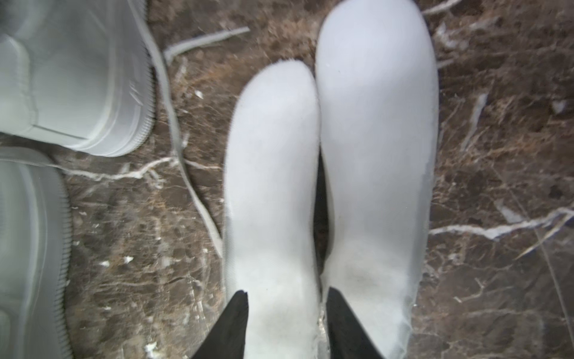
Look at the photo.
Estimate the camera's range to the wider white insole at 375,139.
It's 13.4cm away.
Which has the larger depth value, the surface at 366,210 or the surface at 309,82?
Probably the surface at 309,82.
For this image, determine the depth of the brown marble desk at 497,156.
14.4cm.
